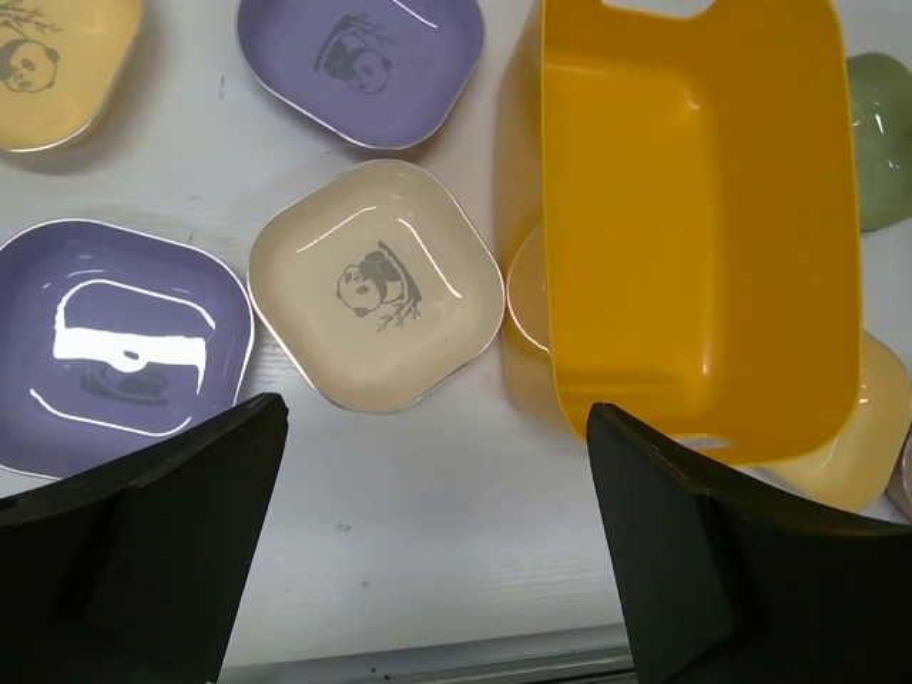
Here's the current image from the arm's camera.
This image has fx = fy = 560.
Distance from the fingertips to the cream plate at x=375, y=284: 24 cm.
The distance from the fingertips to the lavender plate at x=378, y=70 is 32 cm.
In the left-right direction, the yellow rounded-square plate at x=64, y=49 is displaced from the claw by 24 cm to the left.
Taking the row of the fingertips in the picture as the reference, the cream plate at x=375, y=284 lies above it.
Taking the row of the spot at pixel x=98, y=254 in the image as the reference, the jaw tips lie below it.
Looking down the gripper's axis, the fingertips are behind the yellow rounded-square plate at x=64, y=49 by 27 cm.
